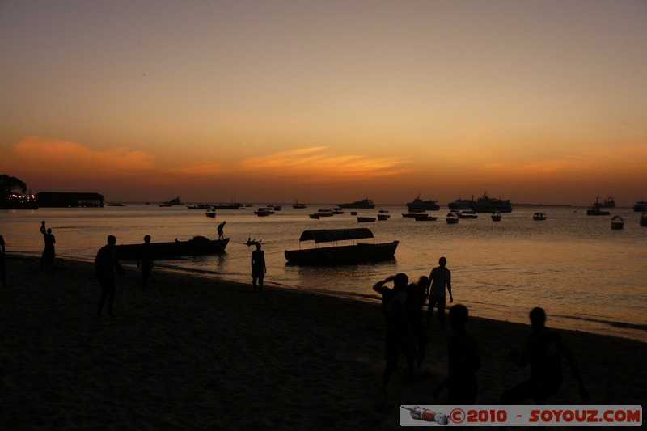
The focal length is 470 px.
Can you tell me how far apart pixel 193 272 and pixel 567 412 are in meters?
30.7

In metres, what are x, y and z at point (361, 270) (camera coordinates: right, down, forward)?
(3.27, 4.69, 40.09)

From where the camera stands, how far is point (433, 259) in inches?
2002

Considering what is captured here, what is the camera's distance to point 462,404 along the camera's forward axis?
17.3ft

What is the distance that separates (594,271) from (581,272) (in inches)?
62.4

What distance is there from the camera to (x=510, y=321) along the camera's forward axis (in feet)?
62.5

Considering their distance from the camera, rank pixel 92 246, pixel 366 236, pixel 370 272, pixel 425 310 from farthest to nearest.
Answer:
pixel 92 246 > pixel 366 236 > pixel 370 272 > pixel 425 310

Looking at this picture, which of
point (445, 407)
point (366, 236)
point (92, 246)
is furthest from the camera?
point (92, 246)

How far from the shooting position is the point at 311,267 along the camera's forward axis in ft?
136

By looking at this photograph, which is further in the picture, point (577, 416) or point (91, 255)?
point (91, 255)

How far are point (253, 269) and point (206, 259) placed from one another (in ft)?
84.3

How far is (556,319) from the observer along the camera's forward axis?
2098 cm

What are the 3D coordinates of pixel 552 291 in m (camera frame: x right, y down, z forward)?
(14.71, 4.88, 30.19)

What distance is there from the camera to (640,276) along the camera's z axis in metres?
38.2

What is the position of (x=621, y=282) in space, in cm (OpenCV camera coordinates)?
(2183, 492, 3447)

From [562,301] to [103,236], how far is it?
226 feet

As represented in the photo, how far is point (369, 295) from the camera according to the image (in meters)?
25.6

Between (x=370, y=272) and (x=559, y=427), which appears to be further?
(x=370, y=272)

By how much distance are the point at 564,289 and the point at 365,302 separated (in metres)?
17.7

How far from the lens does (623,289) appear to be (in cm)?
3103

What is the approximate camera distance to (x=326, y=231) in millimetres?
41875

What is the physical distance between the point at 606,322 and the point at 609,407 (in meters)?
15.1

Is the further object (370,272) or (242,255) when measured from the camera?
(242,255)
